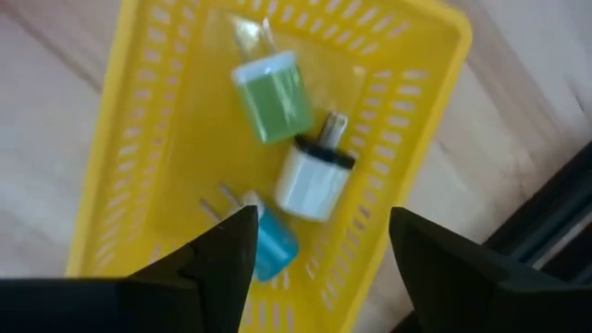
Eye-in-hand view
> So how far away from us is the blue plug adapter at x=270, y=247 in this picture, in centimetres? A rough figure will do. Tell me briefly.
Around 14 centimeters.
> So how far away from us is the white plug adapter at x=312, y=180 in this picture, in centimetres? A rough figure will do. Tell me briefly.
Around 14 centimeters.
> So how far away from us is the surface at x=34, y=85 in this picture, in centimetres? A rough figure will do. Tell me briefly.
Around 14 centimeters.
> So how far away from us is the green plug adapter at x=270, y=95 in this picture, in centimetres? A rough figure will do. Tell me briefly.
Around 13 centimeters.
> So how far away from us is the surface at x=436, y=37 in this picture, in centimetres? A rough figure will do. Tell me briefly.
Around 11 centimeters.
